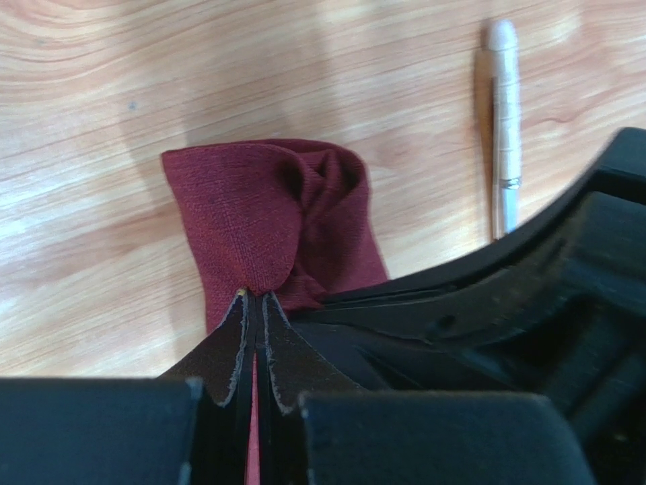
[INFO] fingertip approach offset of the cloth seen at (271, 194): 1.2 inches
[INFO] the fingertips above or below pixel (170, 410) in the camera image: above
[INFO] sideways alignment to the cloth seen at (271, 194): right: 0.2 inches
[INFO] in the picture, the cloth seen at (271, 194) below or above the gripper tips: above
